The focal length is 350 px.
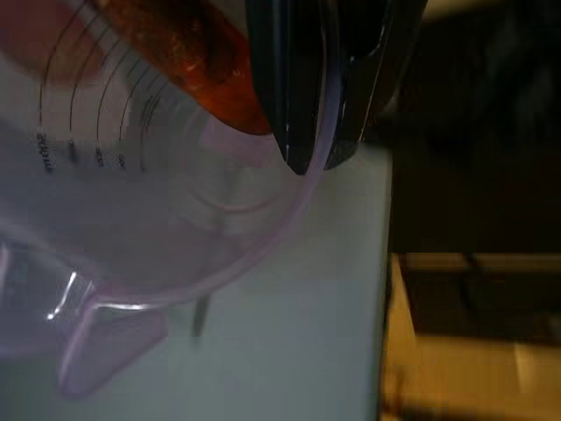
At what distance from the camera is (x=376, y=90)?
0.068 m

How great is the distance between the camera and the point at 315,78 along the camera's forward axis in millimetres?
69

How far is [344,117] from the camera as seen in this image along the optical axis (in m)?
0.074

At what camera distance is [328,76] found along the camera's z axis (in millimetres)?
69

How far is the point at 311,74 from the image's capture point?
68mm

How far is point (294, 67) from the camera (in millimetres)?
67

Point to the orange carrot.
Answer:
(188, 53)

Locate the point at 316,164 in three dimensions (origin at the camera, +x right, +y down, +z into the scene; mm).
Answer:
(9, -13, 84)

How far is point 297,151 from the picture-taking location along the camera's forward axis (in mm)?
79

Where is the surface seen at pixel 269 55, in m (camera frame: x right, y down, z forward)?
(-0.002, -0.031, 0.066)

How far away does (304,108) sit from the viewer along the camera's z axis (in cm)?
7.3
